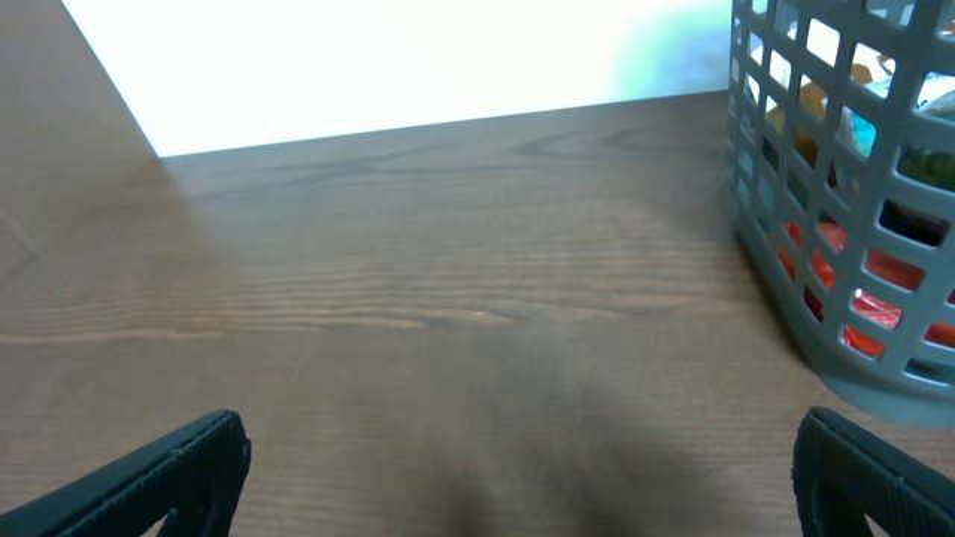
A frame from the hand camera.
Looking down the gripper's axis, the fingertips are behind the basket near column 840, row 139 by 0.125 m.
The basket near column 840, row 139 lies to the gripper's right.
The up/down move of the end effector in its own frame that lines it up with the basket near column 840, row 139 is 0.034 m up.
